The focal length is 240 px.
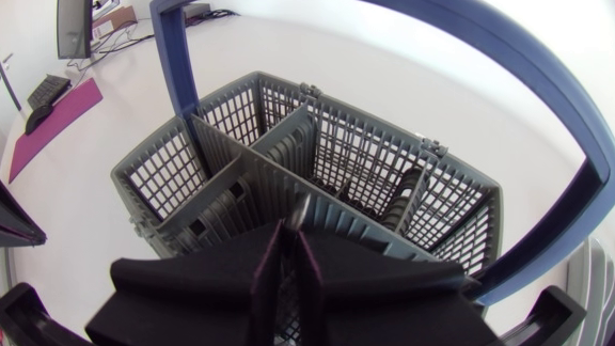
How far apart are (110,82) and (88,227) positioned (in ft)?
1.482

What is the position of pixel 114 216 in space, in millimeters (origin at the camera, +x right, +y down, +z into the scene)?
(-235, 57, 226)

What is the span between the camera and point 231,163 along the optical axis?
0.141 meters

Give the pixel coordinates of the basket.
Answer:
[163,175]

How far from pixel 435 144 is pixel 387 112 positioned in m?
0.229

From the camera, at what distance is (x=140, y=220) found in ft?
0.356

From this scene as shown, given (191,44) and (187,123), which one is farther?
(191,44)

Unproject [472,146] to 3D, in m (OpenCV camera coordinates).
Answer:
(0.266, -0.039, 0.323)

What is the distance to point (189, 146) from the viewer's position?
0.176m

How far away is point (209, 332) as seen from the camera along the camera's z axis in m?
0.030

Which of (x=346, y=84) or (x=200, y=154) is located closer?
(x=200, y=154)

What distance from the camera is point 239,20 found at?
26.91 inches

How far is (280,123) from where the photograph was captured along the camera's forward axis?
166 millimetres

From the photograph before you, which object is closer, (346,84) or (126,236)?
(126,236)

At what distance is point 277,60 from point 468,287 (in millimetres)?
495

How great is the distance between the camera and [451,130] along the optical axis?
1.127 ft

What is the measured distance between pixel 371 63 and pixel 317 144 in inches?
14.48

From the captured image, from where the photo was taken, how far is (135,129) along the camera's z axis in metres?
0.324
